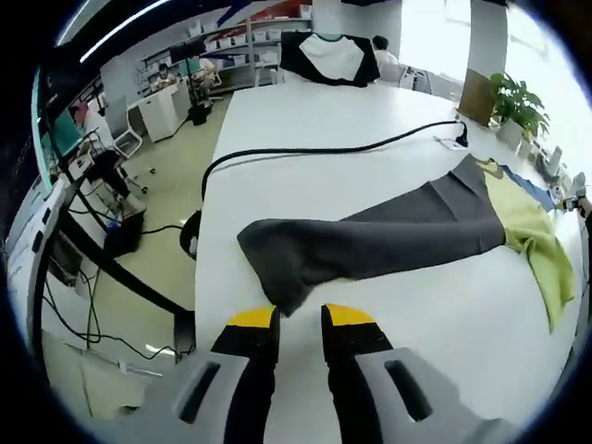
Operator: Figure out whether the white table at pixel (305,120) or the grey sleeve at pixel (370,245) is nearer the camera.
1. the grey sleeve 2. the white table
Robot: 1.
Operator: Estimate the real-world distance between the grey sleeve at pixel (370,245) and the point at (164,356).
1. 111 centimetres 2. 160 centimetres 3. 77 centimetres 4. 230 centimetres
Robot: 1.
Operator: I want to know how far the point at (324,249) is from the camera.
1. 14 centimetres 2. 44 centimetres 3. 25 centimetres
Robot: 1.
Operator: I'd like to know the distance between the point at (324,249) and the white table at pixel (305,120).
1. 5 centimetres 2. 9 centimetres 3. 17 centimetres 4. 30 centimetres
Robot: 4.
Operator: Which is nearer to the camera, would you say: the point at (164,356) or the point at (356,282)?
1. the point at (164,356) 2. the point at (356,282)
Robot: 2.
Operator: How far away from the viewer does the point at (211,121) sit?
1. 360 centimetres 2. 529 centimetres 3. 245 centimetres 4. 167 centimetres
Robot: 3.
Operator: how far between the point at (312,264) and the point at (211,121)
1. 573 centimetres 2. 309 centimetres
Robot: 2.
